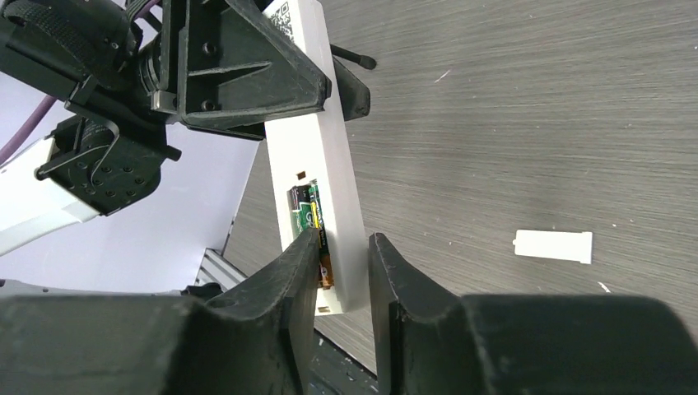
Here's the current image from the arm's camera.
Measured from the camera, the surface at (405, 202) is 44.6 cm away.
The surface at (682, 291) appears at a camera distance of 25.0 cm.
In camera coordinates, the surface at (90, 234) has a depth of 66.7 cm.
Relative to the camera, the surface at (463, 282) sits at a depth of 36.7 cm.
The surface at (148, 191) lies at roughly 28.6 cm from the camera.
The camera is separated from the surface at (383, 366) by 9.1 cm.
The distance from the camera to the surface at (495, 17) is 41.8 cm.
